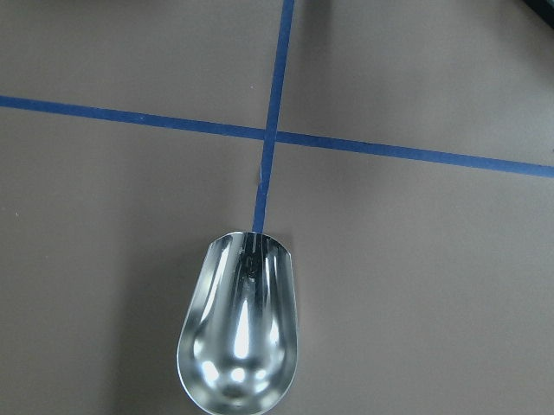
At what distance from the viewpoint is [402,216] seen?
36.2 centimetres

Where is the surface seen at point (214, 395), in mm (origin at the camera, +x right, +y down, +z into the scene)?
(-52, 156, 328)

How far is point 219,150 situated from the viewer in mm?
363

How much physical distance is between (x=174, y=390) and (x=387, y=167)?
278mm

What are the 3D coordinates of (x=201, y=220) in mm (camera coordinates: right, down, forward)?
(-69, 13, 362)

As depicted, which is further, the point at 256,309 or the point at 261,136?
the point at 261,136

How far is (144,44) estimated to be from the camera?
0.365 m

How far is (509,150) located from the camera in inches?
14.29

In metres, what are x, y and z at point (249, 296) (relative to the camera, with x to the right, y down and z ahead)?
(-0.024, 0.077, 0.343)

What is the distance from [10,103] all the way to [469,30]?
0.424 m

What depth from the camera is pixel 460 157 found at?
36.3 centimetres

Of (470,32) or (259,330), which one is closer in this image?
(259,330)

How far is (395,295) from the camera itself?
360 mm

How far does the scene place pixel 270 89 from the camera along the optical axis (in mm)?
364

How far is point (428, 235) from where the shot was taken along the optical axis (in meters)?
0.362

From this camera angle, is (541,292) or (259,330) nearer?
(259,330)

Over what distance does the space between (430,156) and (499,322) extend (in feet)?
0.534

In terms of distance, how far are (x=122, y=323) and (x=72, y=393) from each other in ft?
0.253

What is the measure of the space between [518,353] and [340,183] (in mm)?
221

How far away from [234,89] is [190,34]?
0.064 m

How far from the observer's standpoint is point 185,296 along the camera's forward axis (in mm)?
361
